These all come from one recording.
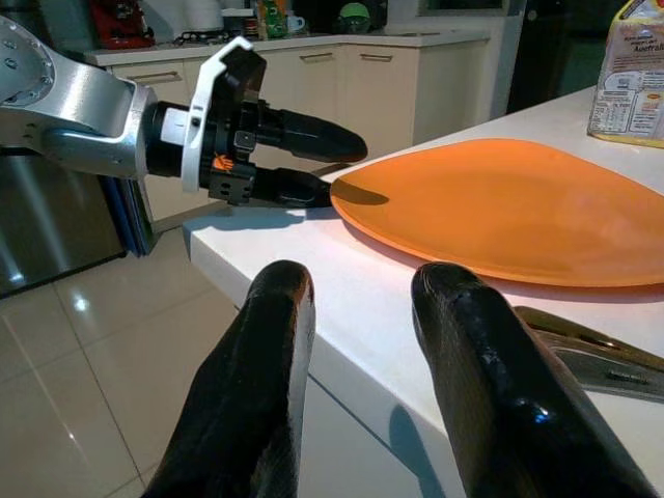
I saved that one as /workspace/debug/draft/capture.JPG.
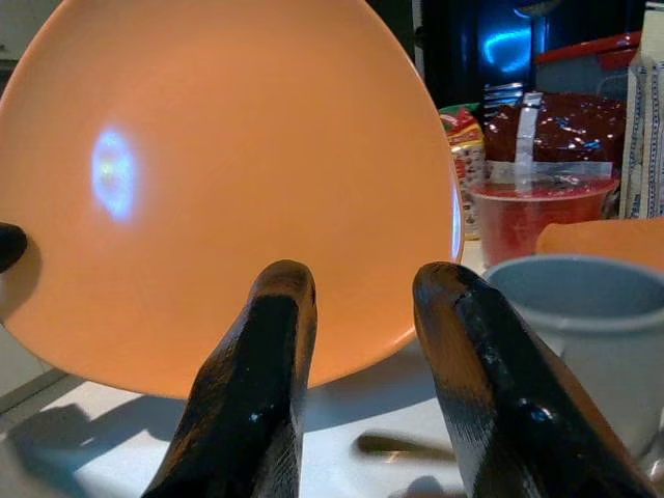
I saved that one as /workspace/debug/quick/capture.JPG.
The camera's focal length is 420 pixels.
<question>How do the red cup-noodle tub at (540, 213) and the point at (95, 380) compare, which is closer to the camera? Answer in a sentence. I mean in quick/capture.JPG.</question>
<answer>It's the point at (95, 380).</answer>
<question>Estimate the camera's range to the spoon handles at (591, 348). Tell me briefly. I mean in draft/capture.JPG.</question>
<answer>Roughly 17.0 centimetres from the viewpoint.</answer>
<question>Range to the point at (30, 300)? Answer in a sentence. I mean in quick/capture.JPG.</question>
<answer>I'd say 21.0 centimetres.</answer>
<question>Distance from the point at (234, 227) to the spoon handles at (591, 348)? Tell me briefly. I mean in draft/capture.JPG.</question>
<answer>Around 21.3 centimetres, point to point.</answer>
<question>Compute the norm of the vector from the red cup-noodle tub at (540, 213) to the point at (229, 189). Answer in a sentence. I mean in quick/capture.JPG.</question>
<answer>I get 27.0 centimetres.</answer>
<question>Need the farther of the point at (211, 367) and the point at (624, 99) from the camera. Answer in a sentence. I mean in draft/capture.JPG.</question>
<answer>My answer is the point at (624, 99).</answer>
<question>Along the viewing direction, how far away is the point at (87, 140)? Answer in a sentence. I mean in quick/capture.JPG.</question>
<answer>Its depth is about 23.0 centimetres.</answer>
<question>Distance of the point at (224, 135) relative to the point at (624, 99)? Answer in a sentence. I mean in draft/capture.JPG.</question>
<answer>The distance is about 39.8 centimetres.</answer>
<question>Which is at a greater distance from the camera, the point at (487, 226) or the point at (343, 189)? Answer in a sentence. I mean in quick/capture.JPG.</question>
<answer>I'd go with the point at (487, 226).</answer>
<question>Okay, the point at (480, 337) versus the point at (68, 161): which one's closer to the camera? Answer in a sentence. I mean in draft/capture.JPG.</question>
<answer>The point at (480, 337) is in front.</answer>
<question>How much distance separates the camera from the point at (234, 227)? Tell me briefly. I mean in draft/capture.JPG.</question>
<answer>Somewhere near 28.3 centimetres.</answer>
